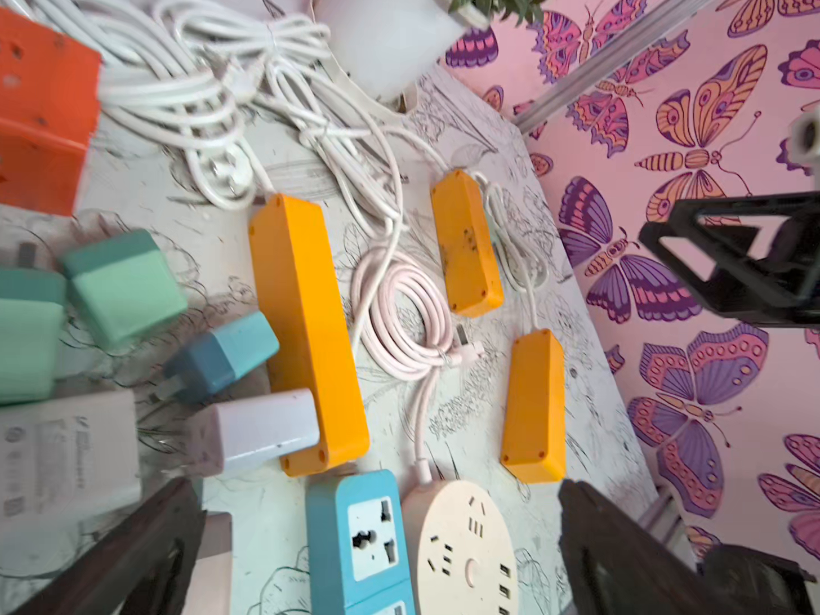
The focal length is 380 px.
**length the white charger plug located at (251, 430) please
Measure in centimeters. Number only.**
6.3

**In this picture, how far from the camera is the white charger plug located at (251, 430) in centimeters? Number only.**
17.2

